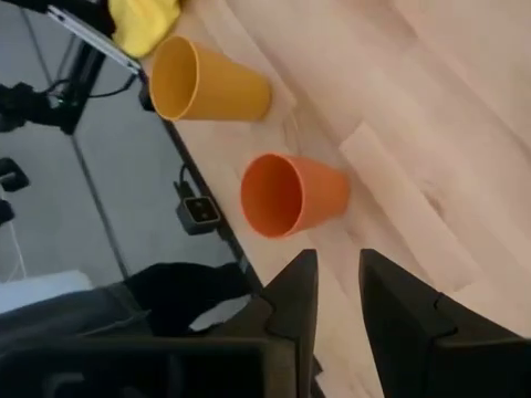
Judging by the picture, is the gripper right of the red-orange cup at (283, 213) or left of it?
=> right
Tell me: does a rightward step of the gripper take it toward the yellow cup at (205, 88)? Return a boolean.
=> false
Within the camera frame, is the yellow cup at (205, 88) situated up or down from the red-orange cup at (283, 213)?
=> up
